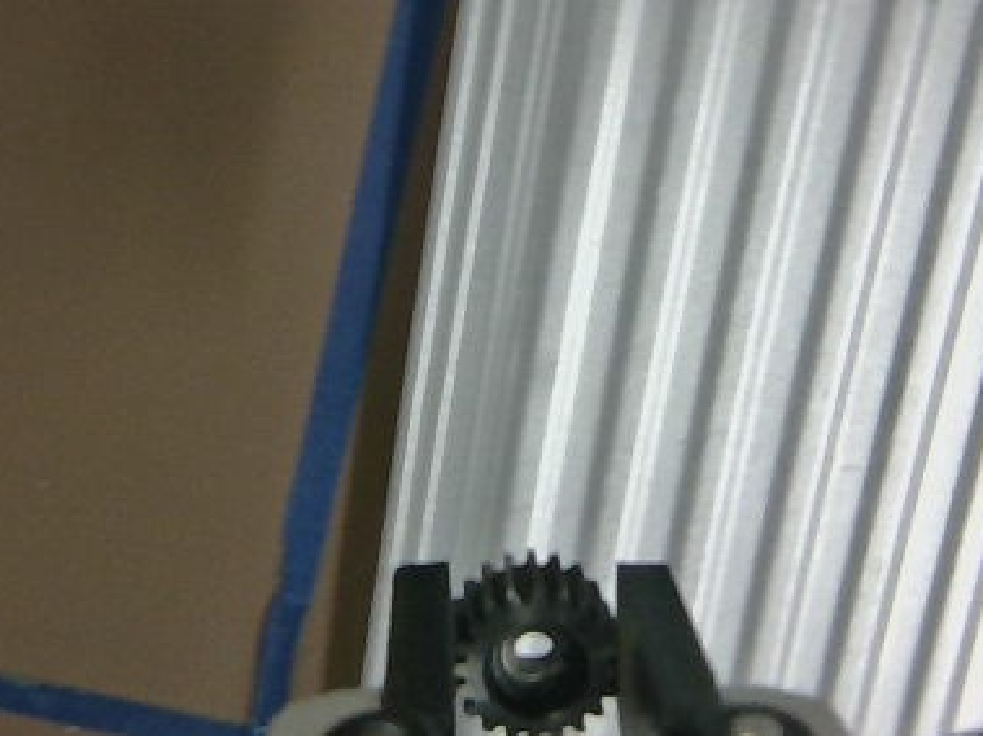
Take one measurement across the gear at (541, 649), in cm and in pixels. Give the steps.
Physical span ≈ 1.7 cm
Opposite edges: (460, 649), (615, 649)
Span in the image = 615 - 460 = 155 px
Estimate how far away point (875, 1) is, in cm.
24.5
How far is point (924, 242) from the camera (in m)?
0.254
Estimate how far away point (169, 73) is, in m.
0.253
